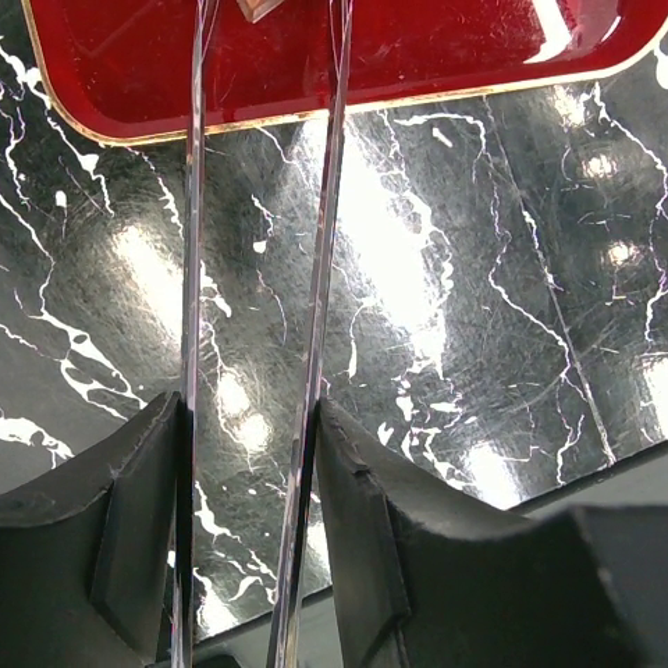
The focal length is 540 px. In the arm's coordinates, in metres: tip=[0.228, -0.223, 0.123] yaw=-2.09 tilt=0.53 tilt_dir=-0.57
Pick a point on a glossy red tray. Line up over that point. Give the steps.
Glossy red tray: pixel (113, 56)
Spot straight below the gripper: (245, 301)
Gap right in the image ≈ -0.055 m
Gap up in the image ≈ 0.104 m
Image right, in the arm's axes = (cos(yaw), sin(yaw)) = (cos(-2.09), sin(-2.09)) = (-0.496, -0.868)
Image up, in the arm's axes = (-sin(yaw), cos(yaw)) = (0.868, -0.496)
Move = gap right × image right + gap up × image up = -0.055 × (-0.496, -0.868) + 0.104 × (0.868, -0.496) = (0.118, -0.004) m
New position = tip + move = (0.228, -0.223) + (0.118, -0.004) = (0.346, -0.227) m
Distance to move = √(0.118² + (-0.004)²) = 0.118 m
Lined up before moving (within 0.02 m)? 0.118 ≥ 0.02, so no
